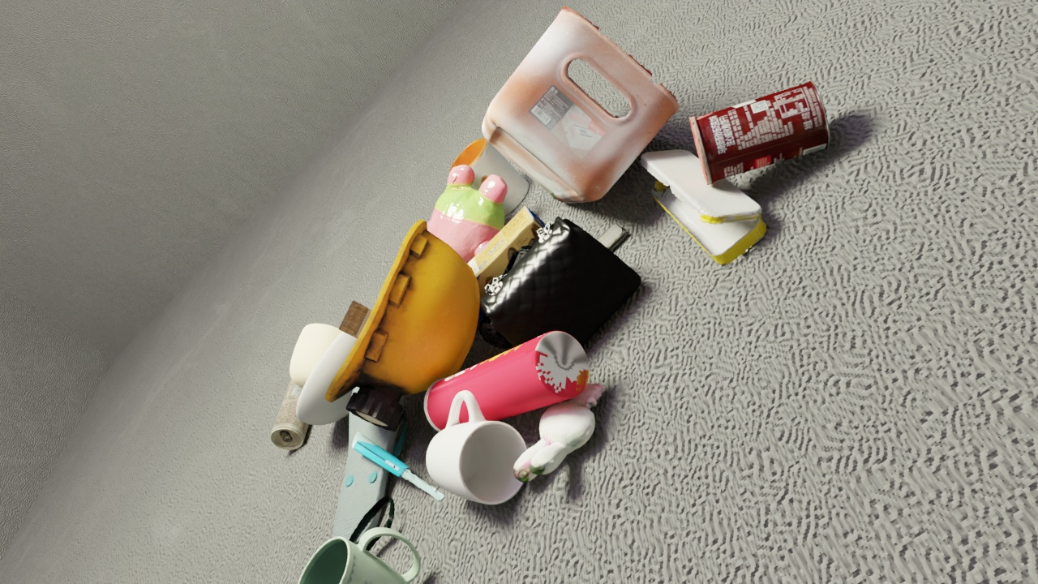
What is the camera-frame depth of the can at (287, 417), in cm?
125.1
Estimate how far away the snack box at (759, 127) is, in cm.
74.5
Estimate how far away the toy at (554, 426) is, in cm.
73.1
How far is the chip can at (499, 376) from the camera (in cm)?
79.8
